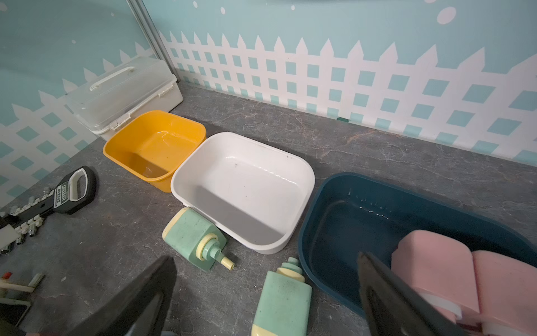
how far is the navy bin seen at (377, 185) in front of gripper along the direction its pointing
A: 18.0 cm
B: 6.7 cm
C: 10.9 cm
A: 18.0 cm
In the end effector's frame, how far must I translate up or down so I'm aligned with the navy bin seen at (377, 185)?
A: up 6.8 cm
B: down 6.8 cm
B: down 6.8 cm
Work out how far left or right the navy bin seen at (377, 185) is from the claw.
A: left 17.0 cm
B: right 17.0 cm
B: right 17.0 cm
